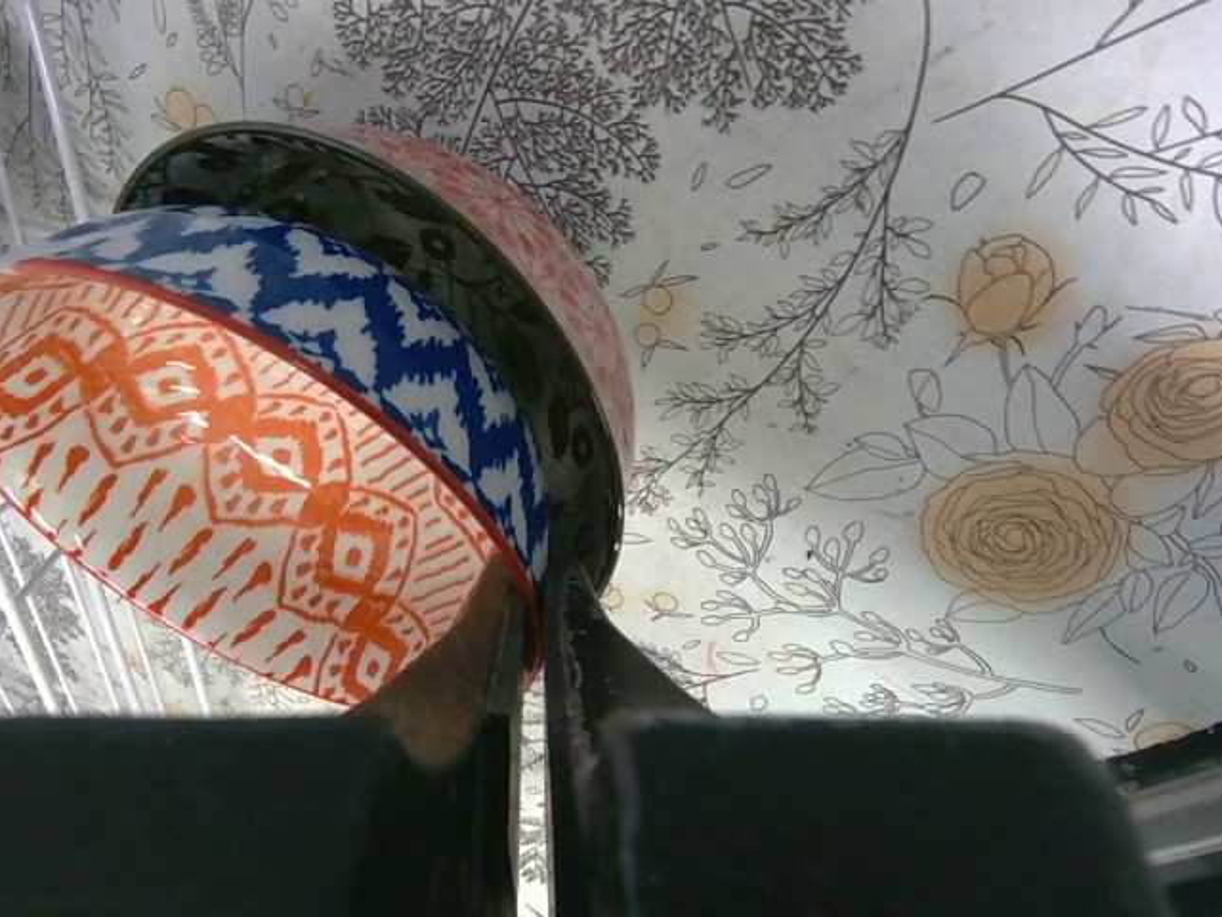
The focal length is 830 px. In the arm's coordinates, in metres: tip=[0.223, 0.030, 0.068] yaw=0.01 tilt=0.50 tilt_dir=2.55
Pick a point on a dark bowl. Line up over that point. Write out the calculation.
Dark bowl: pixel (277, 170)
Where the gripper would land: (648, 404)
Gap right in the image ≈ -0.039 m
Gap up in the image ≈ 0.067 m
Image right, in the arm's axes = (cos(yaw), sin(yaw)) = (cos(0.01), sin(0.01)) = (1.000, 0.010)
Image up, in the arm's axes = (-sin(yaw), cos(yaw)) = (-0.010, 1.000)
Move = gap right * image right + gap up * image up = -0.039 * (1.000, 0.010) + 0.067 * (-0.010, 1.000) = (-0.040, 0.067) m
Goal = tip + move = (0.223, 0.030) + (-0.040, 0.067) = (0.183, 0.097) m
Distance to move = sqrt((-0.040)^2 + 0.067^2) = 0.078 m
Lined up already (within 0.02 m)? 0.078 >= 0.02, so no
